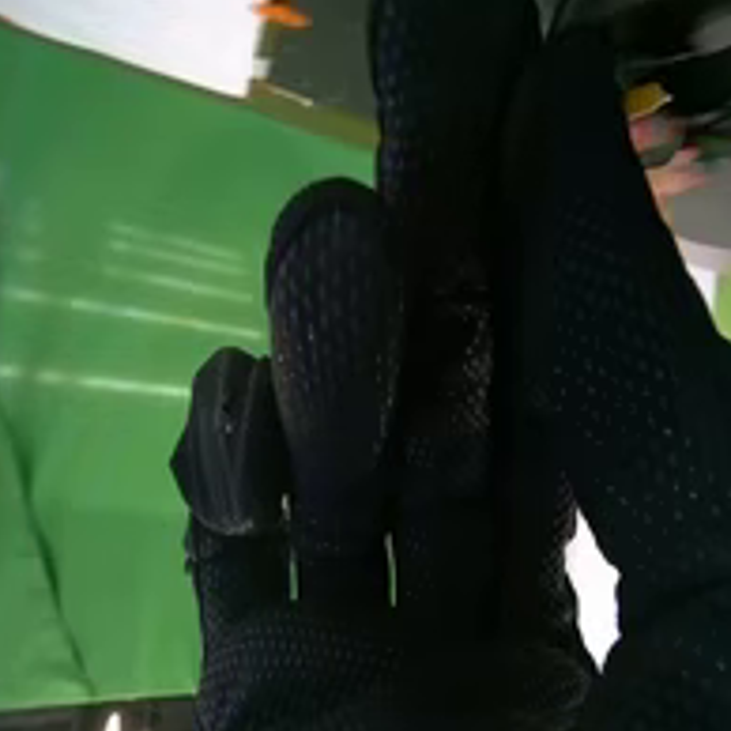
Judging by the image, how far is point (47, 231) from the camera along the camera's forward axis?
1054mm

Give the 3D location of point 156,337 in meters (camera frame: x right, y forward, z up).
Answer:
(-0.578, 1.189, 0.044)

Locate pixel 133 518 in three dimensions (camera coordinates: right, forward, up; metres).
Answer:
(-0.692, 1.282, -0.257)

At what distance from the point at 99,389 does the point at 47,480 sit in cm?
21.0

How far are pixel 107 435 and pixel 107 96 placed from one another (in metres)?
0.513

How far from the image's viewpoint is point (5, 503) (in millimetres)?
1156

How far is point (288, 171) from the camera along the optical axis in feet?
3.996

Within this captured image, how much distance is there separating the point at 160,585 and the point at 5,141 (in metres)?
0.786

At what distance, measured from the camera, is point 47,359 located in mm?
1115

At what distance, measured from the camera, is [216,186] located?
1.166 m

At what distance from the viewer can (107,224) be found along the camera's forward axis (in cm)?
109.4

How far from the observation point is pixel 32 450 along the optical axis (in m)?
1.160

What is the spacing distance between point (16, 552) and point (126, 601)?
28.5 cm

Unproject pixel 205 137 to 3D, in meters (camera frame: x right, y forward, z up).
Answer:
(-0.422, 1.135, 0.338)

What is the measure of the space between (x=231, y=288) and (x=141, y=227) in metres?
0.241

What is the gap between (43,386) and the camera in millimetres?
1129

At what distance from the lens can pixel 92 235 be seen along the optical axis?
1.086 meters

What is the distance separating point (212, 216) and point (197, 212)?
0.126 feet
